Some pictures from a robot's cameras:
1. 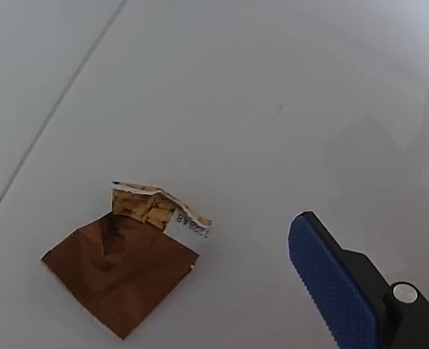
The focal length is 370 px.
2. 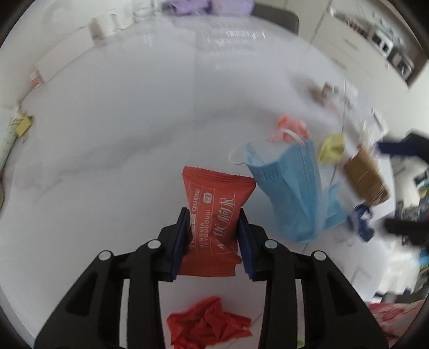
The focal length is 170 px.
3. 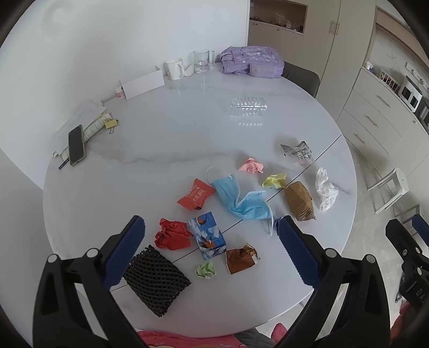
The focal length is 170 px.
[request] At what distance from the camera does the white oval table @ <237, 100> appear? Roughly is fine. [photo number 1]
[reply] 19 centimeters
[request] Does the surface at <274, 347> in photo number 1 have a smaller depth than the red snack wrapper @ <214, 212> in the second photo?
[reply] No
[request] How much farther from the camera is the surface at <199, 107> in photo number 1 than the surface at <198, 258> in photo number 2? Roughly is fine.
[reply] 10 centimeters
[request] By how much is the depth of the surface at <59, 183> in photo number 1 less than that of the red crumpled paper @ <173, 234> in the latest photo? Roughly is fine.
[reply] 13 centimeters
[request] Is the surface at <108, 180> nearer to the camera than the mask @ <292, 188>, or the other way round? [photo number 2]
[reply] The mask @ <292, 188>
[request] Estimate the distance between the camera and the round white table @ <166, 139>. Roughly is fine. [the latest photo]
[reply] 47 centimeters
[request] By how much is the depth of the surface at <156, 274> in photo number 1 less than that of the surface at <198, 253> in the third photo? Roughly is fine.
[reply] 15 centimeters
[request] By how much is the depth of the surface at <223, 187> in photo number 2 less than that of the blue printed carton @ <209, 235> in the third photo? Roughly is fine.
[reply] 19 centimeters
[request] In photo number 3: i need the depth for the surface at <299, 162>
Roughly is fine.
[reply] 43 centimeters
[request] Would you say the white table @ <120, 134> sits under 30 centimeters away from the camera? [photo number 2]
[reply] Yes
